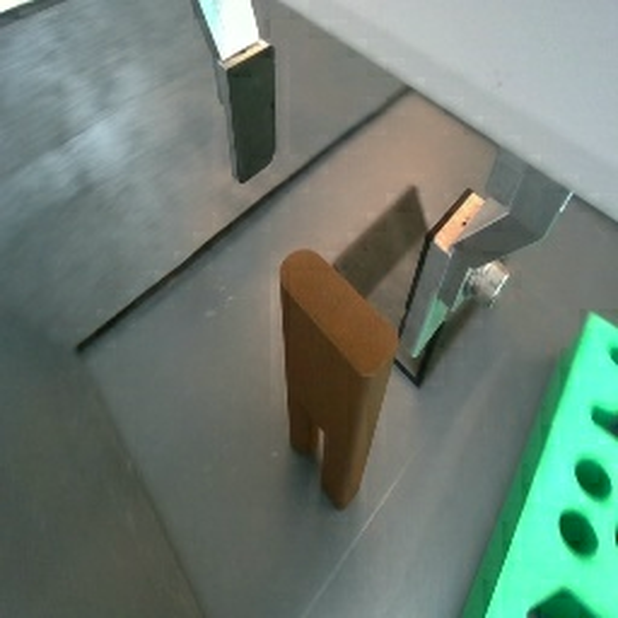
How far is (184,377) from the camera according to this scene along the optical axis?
1.078ft

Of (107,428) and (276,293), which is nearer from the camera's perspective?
(107,428)

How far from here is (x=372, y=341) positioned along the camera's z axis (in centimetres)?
16.6

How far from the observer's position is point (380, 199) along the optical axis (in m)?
0.431

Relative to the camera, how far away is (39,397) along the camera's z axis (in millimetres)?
273

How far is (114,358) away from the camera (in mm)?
337

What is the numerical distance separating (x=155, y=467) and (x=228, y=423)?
60mm

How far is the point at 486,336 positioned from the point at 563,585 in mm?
168

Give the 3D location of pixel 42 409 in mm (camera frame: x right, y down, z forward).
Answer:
(-186, 53, 268)

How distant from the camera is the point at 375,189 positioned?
17.23 inches

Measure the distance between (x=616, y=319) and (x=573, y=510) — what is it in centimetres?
20.0

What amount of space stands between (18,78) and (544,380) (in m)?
0.487

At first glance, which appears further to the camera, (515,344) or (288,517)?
(515,344)

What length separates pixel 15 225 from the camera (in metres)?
0.311

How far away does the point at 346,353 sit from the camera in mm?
164

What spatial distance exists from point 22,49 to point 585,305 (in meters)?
0.535

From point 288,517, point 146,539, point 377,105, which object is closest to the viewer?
point 146,539

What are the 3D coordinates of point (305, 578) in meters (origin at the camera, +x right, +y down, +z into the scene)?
(0.002, 0.137, 0.258)

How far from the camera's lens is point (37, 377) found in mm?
284

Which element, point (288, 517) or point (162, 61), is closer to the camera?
point (288, 517)

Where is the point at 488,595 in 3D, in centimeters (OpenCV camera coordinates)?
(10.7, 12.2, 21.5)

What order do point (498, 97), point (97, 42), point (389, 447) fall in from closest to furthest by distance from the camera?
point (498, 97)
point (389, 447)
point (97, 42)

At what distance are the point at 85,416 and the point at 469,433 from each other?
30.3 cm
